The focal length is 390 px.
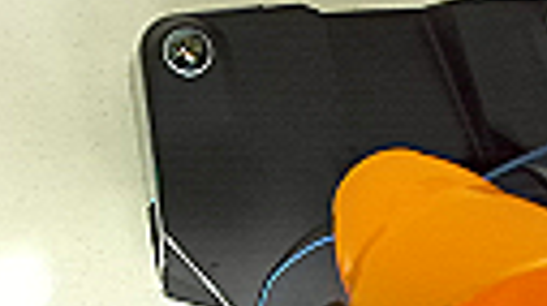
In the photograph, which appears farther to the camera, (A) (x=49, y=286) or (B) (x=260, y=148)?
(A) (x=49, y=286)

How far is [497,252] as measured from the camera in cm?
11.7

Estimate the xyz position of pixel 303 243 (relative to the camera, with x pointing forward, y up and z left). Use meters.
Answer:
(0.407, -0.095, -0.032)

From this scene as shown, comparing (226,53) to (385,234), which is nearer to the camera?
(385,234)

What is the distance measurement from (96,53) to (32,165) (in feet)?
0.71

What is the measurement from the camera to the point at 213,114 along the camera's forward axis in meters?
0.43

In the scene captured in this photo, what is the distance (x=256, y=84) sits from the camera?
442 mm

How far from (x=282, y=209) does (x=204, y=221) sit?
0.08m

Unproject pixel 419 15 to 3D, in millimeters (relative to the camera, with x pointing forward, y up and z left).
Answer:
(566, 203, -216)

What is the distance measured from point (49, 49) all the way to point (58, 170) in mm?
207

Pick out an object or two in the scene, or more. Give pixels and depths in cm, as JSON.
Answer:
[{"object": "orange bowl", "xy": [458, 256], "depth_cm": 12.4}]

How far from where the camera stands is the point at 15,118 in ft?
2.16

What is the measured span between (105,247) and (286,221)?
15.78 inches

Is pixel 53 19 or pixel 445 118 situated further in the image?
pixel 53 19

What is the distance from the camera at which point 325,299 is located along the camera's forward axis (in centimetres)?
39.7

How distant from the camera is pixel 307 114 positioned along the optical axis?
1.454 feet

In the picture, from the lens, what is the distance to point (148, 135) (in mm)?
419

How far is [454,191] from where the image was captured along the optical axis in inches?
6.18
